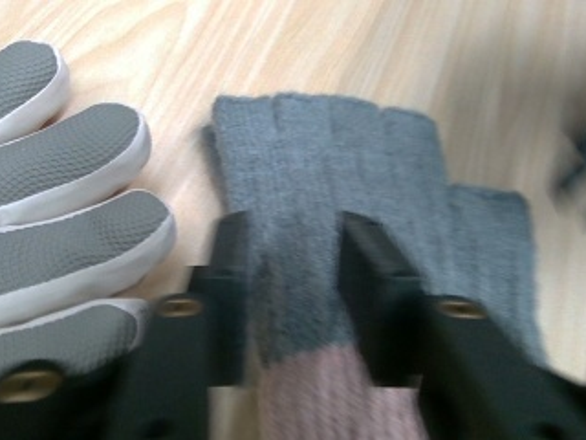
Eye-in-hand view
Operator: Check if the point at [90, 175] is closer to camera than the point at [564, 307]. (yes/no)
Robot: Yes.
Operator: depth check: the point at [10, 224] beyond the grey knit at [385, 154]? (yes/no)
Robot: No.
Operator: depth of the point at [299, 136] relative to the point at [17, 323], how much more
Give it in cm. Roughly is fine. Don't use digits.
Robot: Six centimetres.
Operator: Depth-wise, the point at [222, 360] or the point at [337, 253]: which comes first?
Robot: The point at [222, 360].
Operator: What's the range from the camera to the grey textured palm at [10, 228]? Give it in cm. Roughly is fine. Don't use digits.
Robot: Eleven centimetres.
